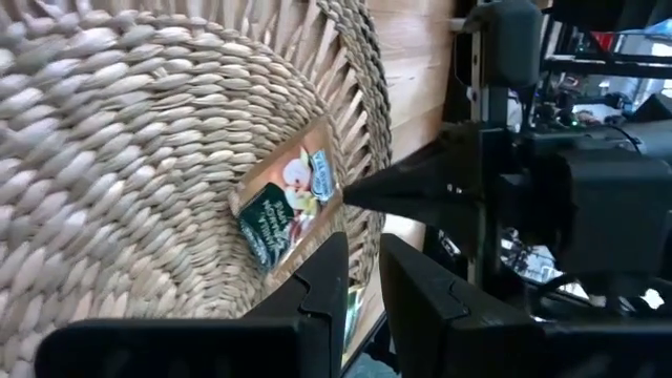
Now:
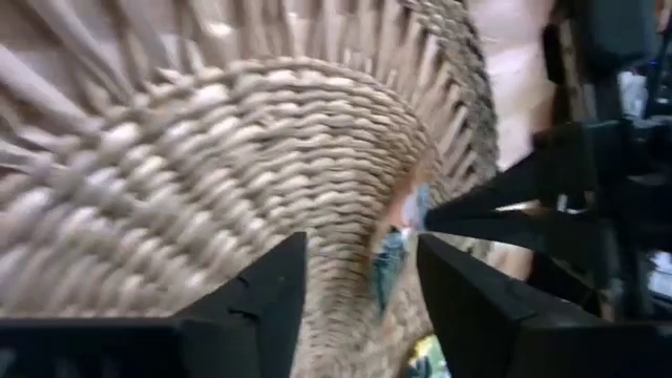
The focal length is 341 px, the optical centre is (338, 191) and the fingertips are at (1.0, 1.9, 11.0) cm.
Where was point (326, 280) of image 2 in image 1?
[218, 235]
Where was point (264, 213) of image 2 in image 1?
[153, 162]
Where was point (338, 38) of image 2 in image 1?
[236, 6]
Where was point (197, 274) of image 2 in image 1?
[79, 213]
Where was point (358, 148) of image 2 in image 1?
[255, 113]
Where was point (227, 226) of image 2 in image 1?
[113, 169]
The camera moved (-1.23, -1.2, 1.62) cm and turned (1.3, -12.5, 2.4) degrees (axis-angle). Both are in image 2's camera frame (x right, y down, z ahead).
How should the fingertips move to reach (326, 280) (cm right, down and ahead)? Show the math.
Same point in image 1: (218, 235)
Lens distortion: small
Without the rotation = (218, 235) rotated by (-1.3, 12.5, -2.4) degrees = (299, 244)
Parallax in y = 244 - 280 = -36 px
Pixels from centre = 244 - 191 = 53 px
Depth = (focal length · move down - pixels from centre · move ahead) / parallax = (341 · (-1.2) - 53 · 1.62) / (-36) = (-409.2 - 85.86) / (-36) = -495.06 / (-36) = 13.8 cm
Right of the camera = (x - centre x) · depth / focal length = (326 - 338) · 13.8 / 341 = -0.5 cm
Down from the camera = (y - centre y) · depth / focal length = (280 - 191) · 13.8 / 341 = 3.6 cm
From the fingertips = (right, down, depth) - fingertips = (-0.5, 3.6, 13.8) - (1.0, 1.9, 11.0) = (-1.5, 1.7, 2.8) cm
Between the fingers? no
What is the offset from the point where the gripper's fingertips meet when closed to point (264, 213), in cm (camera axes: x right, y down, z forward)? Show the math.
Same point in image 1: (153, 162)
Lens distortion: small
Without the rotation = (153, 162) rotated by (-1.3, 12.5, -2.4) degrees = (240, 178)
Parallax in y = 178 - 213 = -35 px
Pixels from centre = 178 - 191 = -13 px
Depth = (focal length · move down - pixels from centre · move ahead) / parallax = (341 · (-1.2) - (-13) · 1.62) / (-35) = (-409.2 - (-21.06)) / (-35) = -388.14 / (-35) = 11.1 cm
Right of the camera = (x - centre x) · depth / focal length = (264 - 338) · 11.1 / 341 = -2.4 cm
Down from the camera = (y - centre y) · depth / focal length = (213 - 191) · 11.1 / 341 = 0.7 cm
From the fingertips = (right, down, depth) - fingertips = (-2.4, 0.7, 11.1) - (1.0, 1.9, 11.0) = (-3.4, -1.2, 0.1) cm
Between the fingers? maybe
